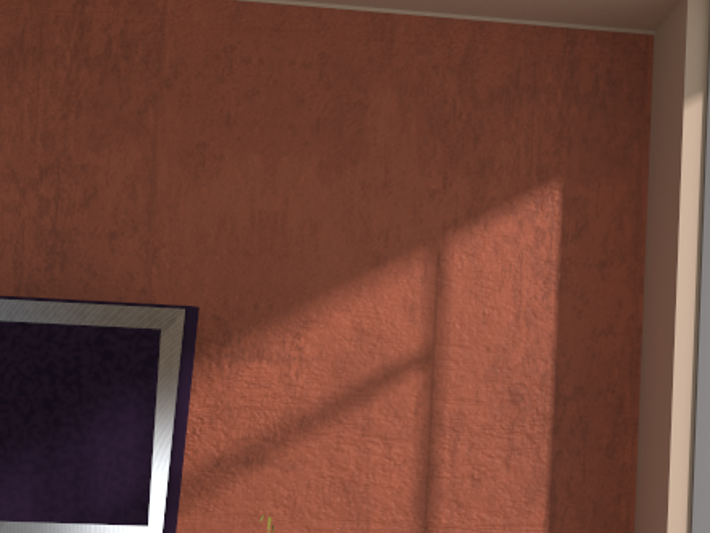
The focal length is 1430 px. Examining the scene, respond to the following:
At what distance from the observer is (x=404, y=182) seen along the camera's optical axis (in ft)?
19.5

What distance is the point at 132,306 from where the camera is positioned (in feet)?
18.0

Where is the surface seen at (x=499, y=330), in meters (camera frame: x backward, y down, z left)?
(-5.89, 0.27, -0.60)

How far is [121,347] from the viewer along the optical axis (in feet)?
17.9

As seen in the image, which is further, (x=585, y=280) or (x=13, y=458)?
(x=585, y=280)

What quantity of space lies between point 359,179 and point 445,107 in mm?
469

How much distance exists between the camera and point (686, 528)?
5241 mm

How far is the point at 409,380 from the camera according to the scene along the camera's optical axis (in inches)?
231

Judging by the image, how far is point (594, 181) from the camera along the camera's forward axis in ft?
19.6

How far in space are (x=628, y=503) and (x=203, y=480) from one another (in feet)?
5.71

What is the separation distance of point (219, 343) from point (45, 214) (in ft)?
2.80

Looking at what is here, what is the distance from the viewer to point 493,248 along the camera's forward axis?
233 inches

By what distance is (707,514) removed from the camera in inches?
206

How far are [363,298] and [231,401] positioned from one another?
0.68 metres

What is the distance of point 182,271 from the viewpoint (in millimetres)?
5890

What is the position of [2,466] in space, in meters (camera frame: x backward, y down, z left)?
(-5.37, 0.73, 1.28)

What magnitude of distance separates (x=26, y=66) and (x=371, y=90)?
53.9 inches

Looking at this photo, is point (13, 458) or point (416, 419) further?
point (416, 419)

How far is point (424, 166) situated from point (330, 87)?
499 millimetres

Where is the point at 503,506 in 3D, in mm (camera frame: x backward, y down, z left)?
(-5812, 987, -606)
